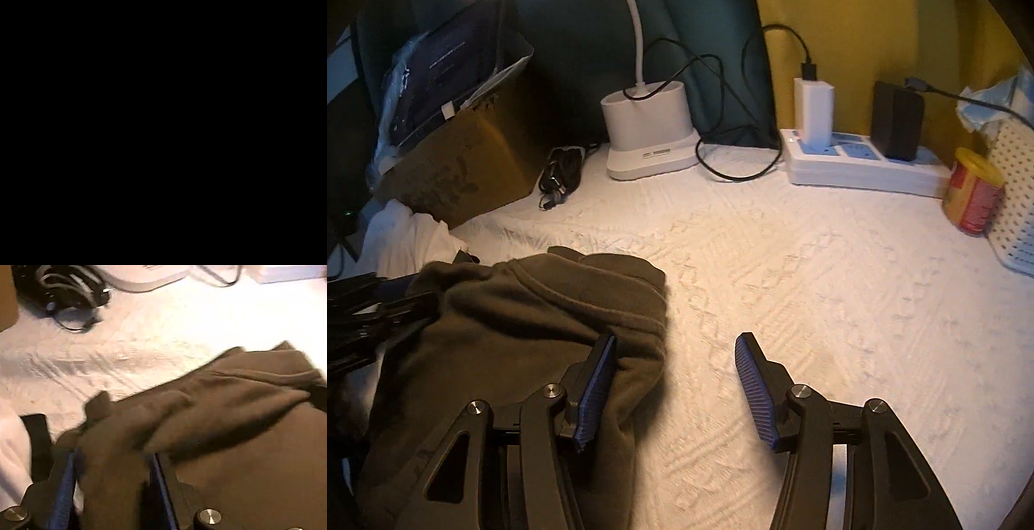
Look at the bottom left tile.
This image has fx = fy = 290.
From the camera, how far is the dark olive garment @ (233,453)?
A) 6.2 in B) 9.7 in
-> A
Okay, the point at (129,438) versus the point at (287,369): which one's closer to the camera?
A) the point at (129,438) B) the point at (287,369)
-> A
Looking at this photo, what's the depth of the point at (223,326)?
A) 1.1 in B) 10.2 in C) 2.4 in D) 4.9 in
-> B
